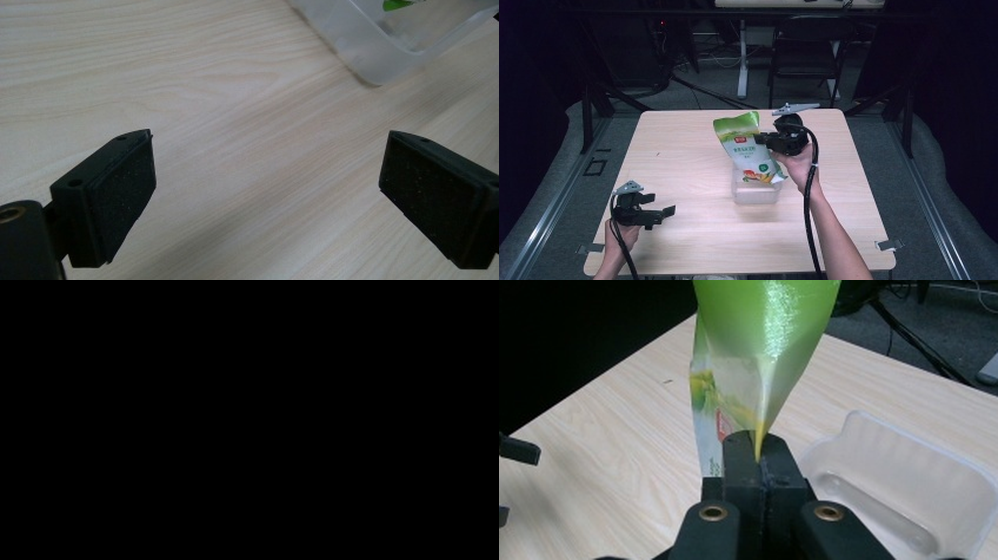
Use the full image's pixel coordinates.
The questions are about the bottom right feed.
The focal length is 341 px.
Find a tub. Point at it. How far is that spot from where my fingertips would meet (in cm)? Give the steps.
Where the fingertips would meet: at (747, 457), depth ≈ 11.2 cm
Tub: at (897, 491), depth ≈ 31.5 cm
Ahead = object depth - fingertip depth = 31.5 - 11.2 = 20.3 cm
Right of the fingertips ≈ 15.5 cm
Down from the fingertips ≈ 4.4 cm
Total distance = √(ahead² + right² + down²) = √(20.3² + 15.5² + 4.4²) = 25.9 cm
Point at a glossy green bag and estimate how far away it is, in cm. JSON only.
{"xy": [757, 345], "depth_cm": 9.2}
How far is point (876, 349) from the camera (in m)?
1.399
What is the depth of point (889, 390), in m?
0.419
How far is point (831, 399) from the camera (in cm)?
42.5
